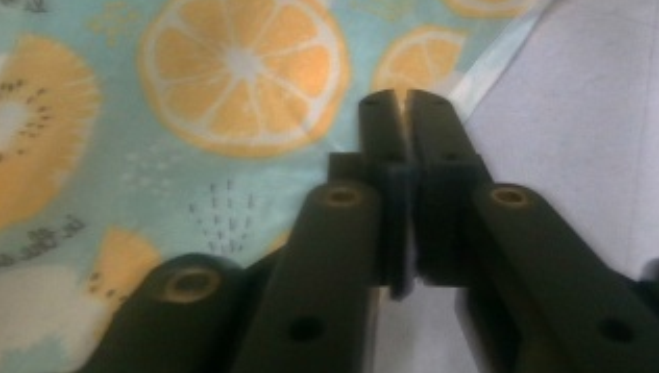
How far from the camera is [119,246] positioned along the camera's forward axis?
102mm

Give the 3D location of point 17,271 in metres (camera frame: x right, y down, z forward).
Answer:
(-0.071, 0.019, 0.110)

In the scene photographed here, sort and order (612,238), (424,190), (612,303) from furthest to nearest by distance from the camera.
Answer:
1. (612,238)
2. (424,190)
3. (612,303)

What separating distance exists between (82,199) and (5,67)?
42 mm

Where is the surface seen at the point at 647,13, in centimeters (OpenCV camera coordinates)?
(9.3, -5.1, 12.2)

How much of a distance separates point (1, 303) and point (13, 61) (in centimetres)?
6.1

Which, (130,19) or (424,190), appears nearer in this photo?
(424,190)

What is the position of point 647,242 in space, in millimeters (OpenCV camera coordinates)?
(81, 14, 109)

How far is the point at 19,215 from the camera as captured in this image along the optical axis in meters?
0.11

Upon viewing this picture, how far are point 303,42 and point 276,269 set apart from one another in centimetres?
6.9

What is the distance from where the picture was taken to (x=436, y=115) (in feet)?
0.32

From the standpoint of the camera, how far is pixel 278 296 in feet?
0.20

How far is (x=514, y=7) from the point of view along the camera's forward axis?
124mm

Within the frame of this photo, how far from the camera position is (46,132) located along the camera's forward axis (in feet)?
0.39

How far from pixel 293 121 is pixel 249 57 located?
0.02 metres

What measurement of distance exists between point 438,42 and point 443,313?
0.227ft

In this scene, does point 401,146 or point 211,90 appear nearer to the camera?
point 401,146

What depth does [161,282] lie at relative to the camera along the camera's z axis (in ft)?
0.22

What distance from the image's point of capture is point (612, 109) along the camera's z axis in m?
0.12

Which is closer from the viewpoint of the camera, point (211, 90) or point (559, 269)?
point (559, 269)

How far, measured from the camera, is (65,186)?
115 millimetres

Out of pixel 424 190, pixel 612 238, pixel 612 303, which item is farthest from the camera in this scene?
pixel 612 238
